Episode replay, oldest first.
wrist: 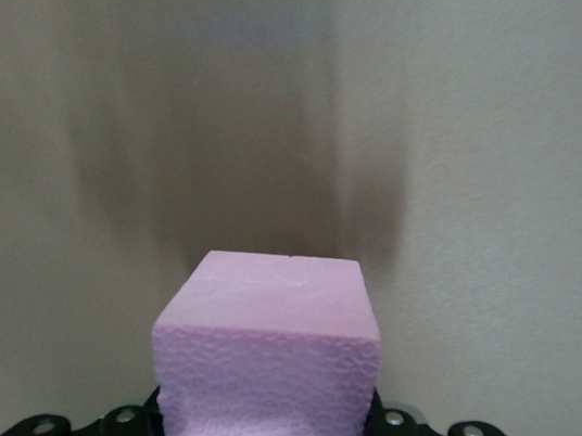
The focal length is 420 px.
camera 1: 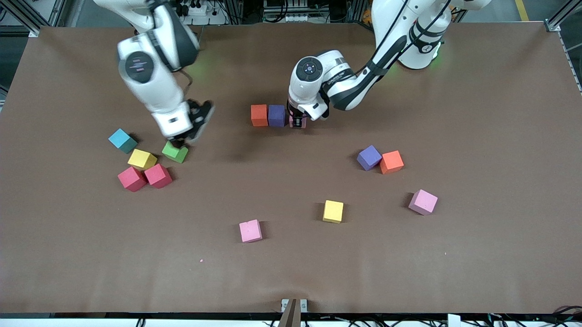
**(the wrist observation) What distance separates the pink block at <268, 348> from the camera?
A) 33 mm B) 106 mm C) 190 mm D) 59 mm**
B

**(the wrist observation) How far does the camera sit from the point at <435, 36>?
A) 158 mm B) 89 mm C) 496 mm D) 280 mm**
A

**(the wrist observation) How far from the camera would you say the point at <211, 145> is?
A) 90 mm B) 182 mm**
B

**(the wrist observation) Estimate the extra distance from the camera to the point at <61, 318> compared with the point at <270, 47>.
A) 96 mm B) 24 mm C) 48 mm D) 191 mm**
C

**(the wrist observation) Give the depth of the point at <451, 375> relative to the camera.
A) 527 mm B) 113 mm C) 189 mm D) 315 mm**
C

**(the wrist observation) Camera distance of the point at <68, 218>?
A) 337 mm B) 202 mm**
B

